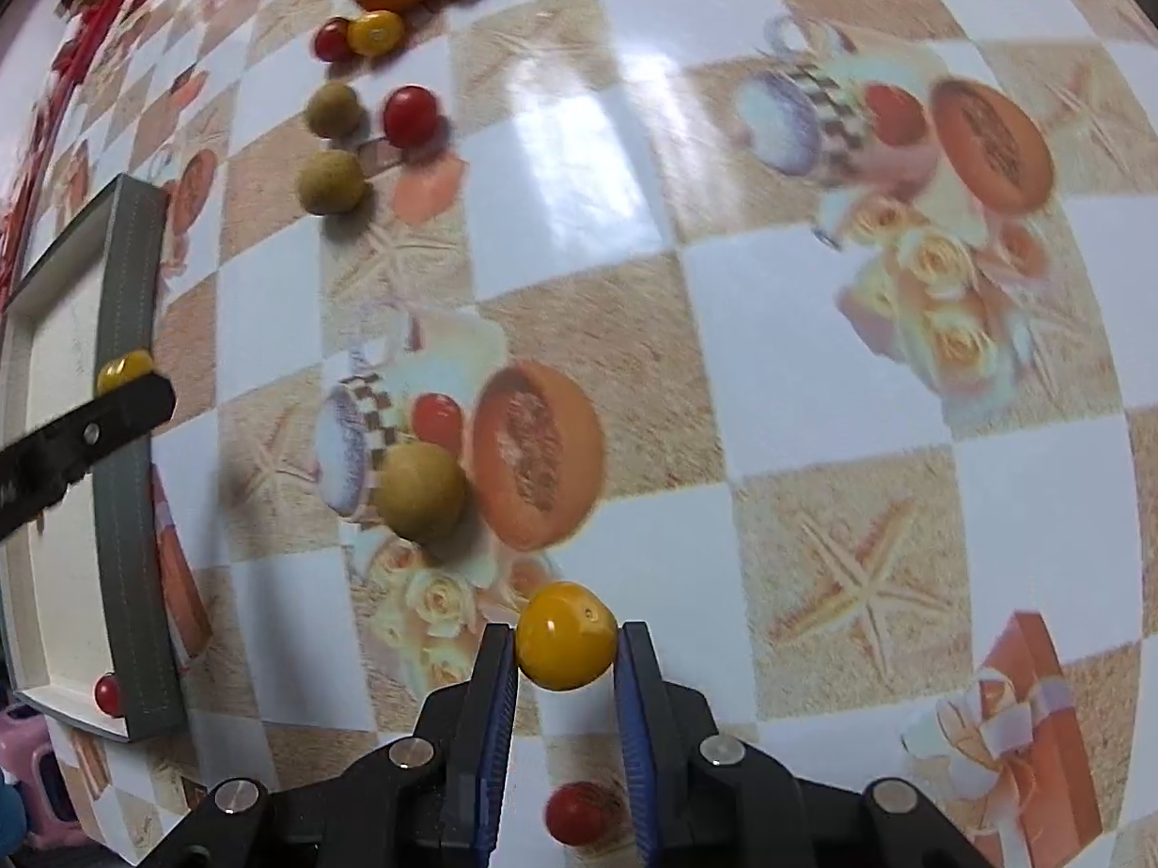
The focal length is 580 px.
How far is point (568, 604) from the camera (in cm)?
11.3
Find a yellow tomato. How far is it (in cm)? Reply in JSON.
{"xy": [568, 634], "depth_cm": 10.9}
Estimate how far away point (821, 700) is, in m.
0.138
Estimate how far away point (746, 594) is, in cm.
14.5
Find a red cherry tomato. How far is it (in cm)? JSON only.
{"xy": [412, 113], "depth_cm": 16.3}
